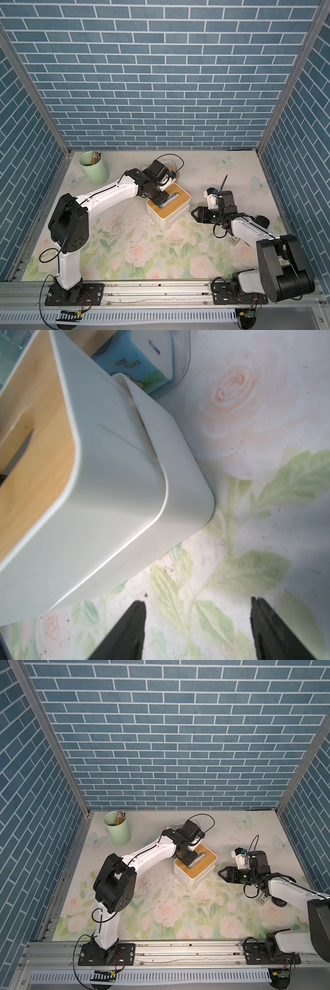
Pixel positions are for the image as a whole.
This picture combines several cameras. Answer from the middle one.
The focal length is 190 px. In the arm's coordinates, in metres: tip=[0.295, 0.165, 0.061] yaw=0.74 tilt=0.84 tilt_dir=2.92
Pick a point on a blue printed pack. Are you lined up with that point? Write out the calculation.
Blue printed pack: at (138, 367)
Where the gripper would land if lowered straight down: (231, 586)
Offset right in the image ≈ -0.067 m
Offset up in the image ≈ 0.177 m
Image right, in the arm's axes = (cos(yaw), sin(yaw)) = (cos(0.74), sin(0.74)) = (0.738, 0.674)
Image up, in the arm's axes = (-sin(yaw), cos(yaw)) = (-0.674, 0.738)
Move = offset right · image right + offset up · image up = -0.067 · (0.738, 0.674) + 0.177 · (-0.674, 0.738) = (-0.169, 0.085) m
Target = tip + move = (0.295, 0.165) + (-0.169, 0.085) = (0.126, 0.250) m
Length of the move = √((-0.169)² + 0.085²) = 0.189 m
Lined up (within 0.02 m)? 0.189 ≥ 0.02, so no
